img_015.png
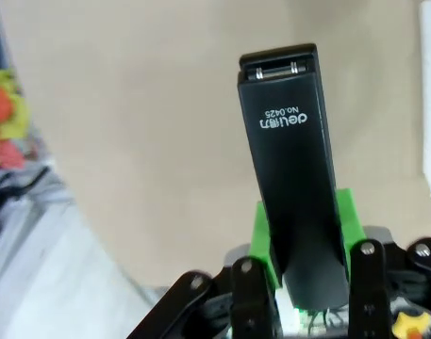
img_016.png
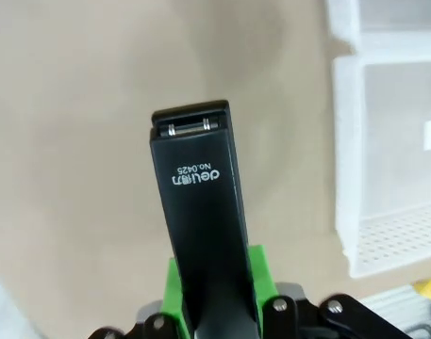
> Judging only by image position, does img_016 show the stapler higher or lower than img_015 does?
Lower.
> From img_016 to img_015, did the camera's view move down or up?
Down.
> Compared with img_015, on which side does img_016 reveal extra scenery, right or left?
Right.
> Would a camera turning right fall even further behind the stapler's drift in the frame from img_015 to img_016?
Yes.
